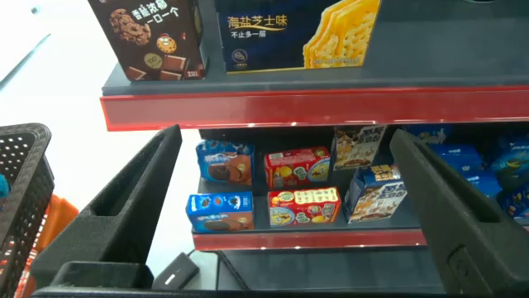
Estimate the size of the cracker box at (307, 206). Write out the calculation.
True size ≈ 14.2 cm
Edge pixels: (270, 209), (340, 204)
Size in pixels = √((340 − 270)² + (209 − 204)²) = 70 px
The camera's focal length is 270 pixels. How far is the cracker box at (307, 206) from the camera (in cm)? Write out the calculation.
Distance from the camera = focal length × true size / size in pixels = 270 × 14.2 / 70 = 54.8 cm
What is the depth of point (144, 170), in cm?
9.9
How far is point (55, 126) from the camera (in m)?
1.359
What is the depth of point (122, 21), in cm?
23.2
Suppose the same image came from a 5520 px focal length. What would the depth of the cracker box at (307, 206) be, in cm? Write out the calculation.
Distance from the camera = focal length × true size / size in pixels = 5520 × 14.2 / 70 = 1119.8 cm
